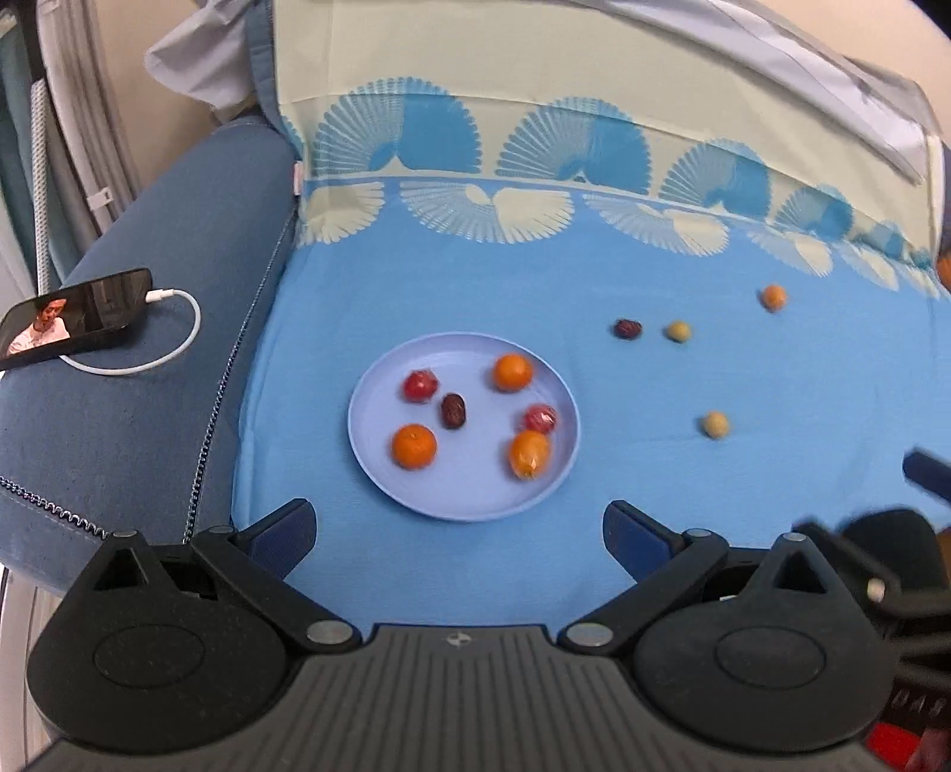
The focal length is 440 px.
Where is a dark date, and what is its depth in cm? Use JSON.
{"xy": [453, 410], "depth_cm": 38.4}
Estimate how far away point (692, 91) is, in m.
0.546
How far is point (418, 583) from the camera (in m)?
0.307
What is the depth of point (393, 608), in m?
0.295
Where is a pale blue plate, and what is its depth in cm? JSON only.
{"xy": [369, 440], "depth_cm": 37.1}
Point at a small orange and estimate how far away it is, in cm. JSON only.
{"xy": [774, 296], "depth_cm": 51.5}
